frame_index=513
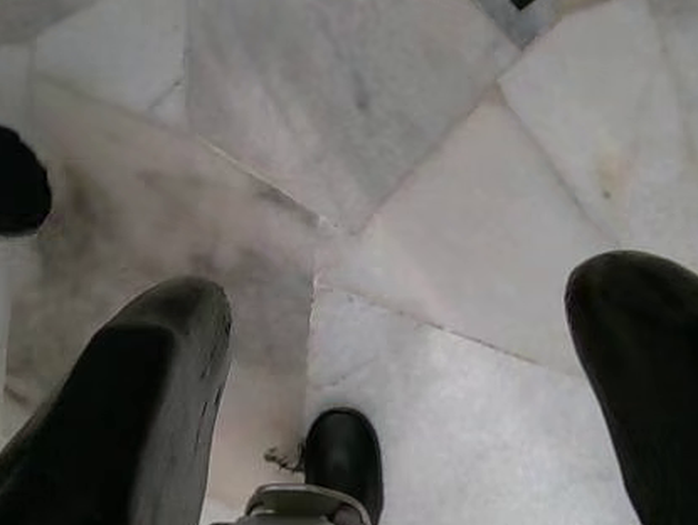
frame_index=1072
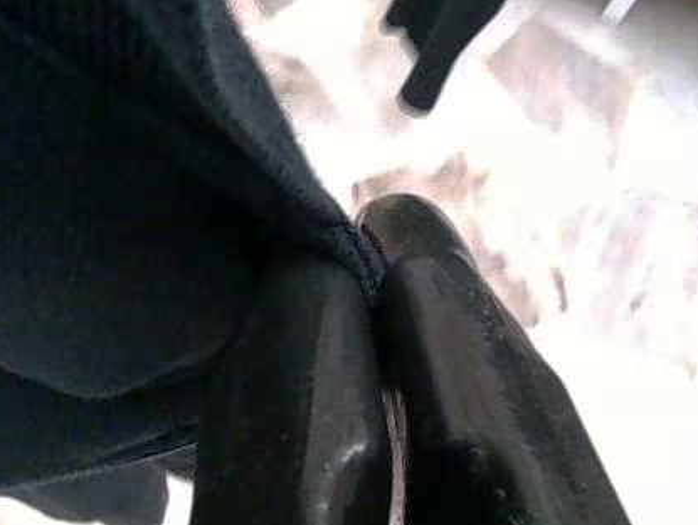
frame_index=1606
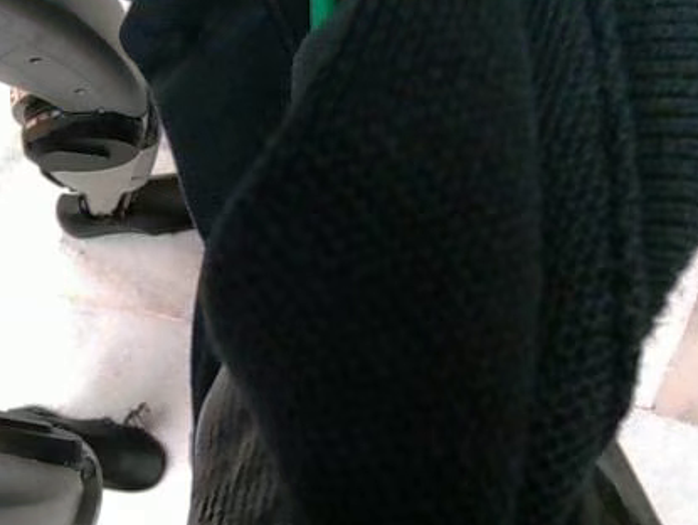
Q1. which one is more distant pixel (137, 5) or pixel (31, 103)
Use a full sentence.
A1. Looking at pixel (137, 5) and pixel (31, 103), the one further back is pixel (31, 103).

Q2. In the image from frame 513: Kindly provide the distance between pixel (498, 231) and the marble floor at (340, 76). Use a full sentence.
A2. In the real scene, pixel (498, 231) and the marble floor at (340, 76) are separated by 20.1 centimeters, point to point.

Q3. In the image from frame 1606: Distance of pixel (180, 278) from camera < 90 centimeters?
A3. yes

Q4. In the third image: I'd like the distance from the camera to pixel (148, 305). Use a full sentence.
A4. Pixel (148, 305) has a depth from the camera of 72.7 centimeters.

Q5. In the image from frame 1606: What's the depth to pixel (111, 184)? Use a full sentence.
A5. The z-distance from the camera to pixel (111, 184) is 52.9 centimeters.

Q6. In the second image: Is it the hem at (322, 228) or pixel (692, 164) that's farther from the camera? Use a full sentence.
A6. Checking the hem at (322, 228) against pixel (692, 164), the farther from the camera turns out to be pixel (692, 164).

